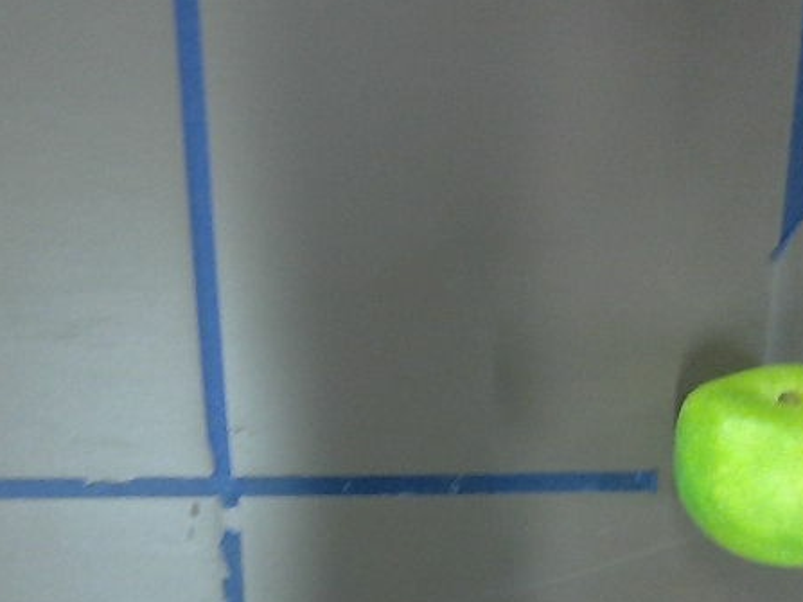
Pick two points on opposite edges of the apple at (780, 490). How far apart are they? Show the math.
Actual span: about 7.8 cm
Opposite edges: (780, 365), (780, 565)
Span in the image = 565 - 365 = 200 px
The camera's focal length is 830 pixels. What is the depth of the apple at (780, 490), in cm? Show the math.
Depth = focal length * actual span / span in the image = 830 * 7.8 / 200 = 32.4 cm
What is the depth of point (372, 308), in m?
0.35
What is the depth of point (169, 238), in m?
0.35
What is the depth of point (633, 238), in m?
0.34
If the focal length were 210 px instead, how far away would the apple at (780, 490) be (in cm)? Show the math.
Depth = focal length * actual span / span in the image = 210 * 7.8 / 200 = 8.2 cm
